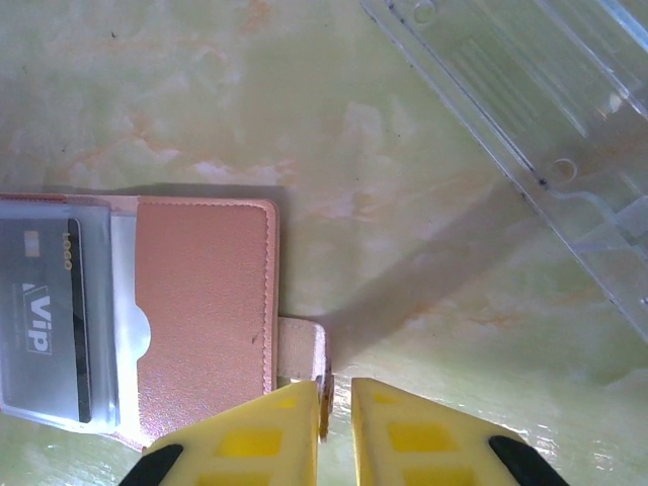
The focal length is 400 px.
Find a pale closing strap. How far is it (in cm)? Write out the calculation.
Location: (303, 349)
Edge pixels: (278, 378), (331, 378)
Span in the image = 331 - 278 = 53 px
Real span ≈ 2.0 cm
Depth = focal length · real span / span in the image = 400 · 2.0 / 53 = 15.1 cm
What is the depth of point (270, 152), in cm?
13.8
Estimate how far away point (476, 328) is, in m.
0.120
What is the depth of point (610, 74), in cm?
10.4
